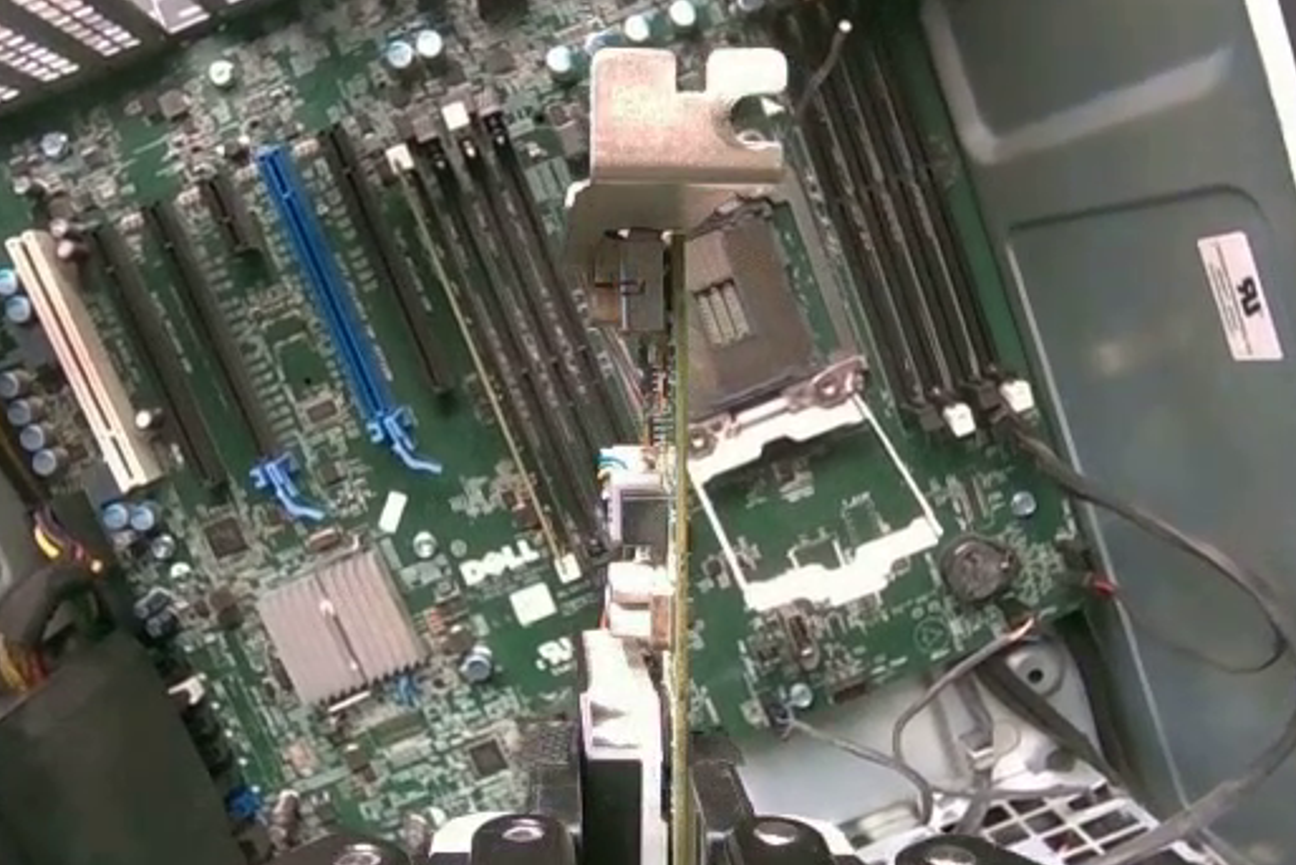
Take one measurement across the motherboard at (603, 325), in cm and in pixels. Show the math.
Actual size ≈ 30.5 cm
Opposite edges: (111, 539), (962, 169)
Apparent size = √((962 - 111)² + (539 - 169)²) = 928 px
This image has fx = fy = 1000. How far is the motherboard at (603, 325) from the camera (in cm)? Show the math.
Depth = focal length × actual size / apparent size = 1000 × 30.5 / 928 = 32.9 cm
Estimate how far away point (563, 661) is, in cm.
34.4
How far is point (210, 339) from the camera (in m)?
0.317
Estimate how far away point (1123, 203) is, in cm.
25.4
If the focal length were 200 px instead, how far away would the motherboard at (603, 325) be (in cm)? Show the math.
Depth = focal length × actual size / apparent size = 200 × 30.5 / 928 = 6.6 cm
